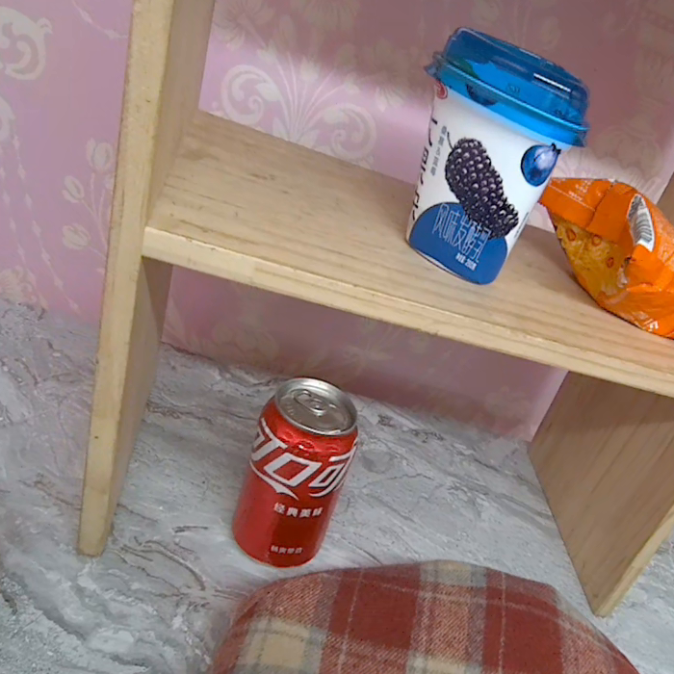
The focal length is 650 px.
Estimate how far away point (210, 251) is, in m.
0.31
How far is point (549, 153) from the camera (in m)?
0.35
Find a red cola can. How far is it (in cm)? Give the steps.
Pixel: (296, 464)
Endpoints: (264, 563), (324, 383)
Apparent size = sqrt((324 - 264)^2 + (563 - 383)^2) = 190 px
Real size: about 12.2 cm
Depth = focal length * real size / apparent size = 650 * 12.2 / 190 = 41.7 cm
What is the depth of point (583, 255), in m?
0.45
